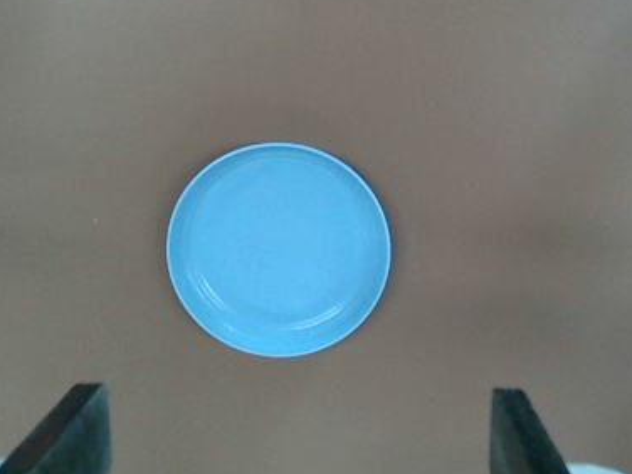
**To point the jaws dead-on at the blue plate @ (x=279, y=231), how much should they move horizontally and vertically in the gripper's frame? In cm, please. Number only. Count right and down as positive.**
-4.8, 4.9

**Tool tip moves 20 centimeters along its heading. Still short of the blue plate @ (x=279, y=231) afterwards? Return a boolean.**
True

